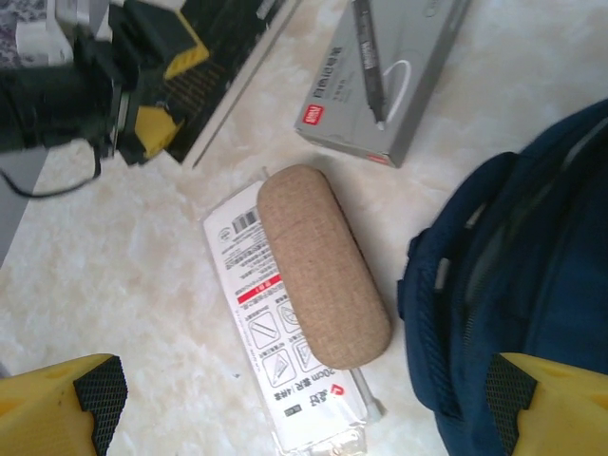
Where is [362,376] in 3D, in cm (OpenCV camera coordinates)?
(4.3, 10.6, 27.2)

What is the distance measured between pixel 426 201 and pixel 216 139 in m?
0.225

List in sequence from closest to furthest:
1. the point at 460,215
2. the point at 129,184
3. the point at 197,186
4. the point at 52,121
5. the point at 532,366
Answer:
1. the point at 532,366
2. the point at 460,215
3. the point at 52,121
4. the point at 197,186
5. the point at 129,184

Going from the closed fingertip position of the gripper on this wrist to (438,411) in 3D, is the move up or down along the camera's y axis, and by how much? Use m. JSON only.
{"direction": "down", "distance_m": 0.062}

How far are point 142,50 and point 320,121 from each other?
0.455ft

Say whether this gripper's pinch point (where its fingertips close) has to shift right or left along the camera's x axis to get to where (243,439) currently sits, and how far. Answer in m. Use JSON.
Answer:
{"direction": "left", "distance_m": 0.051}

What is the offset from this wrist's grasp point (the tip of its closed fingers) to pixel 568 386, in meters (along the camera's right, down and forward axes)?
(0.050, -0.006, -0.022)

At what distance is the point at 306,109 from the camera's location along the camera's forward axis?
29.8 cm

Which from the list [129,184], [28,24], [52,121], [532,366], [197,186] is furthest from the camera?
[129,184]

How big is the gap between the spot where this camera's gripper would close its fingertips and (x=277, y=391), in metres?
0.223

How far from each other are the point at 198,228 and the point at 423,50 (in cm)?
25.4

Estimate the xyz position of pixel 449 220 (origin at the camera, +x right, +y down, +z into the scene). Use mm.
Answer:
(83, -6, 212)

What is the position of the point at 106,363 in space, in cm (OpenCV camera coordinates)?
(-4.6, 3.1, 8.7)

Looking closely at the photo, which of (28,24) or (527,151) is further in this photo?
(28,24)

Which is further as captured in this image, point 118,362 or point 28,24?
point 28,24

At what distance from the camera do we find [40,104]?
0.249 m

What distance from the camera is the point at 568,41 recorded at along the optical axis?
9.90 inches

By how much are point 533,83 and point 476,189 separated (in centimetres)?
11.1

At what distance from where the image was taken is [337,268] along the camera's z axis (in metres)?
0.260

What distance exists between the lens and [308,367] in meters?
0.288

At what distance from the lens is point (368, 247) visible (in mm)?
289

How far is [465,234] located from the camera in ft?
0.697

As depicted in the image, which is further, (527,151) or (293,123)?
(293,123)

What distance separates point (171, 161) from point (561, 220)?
364 mm

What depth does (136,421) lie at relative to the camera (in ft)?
1.198

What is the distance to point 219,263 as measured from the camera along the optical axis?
1.130 feet
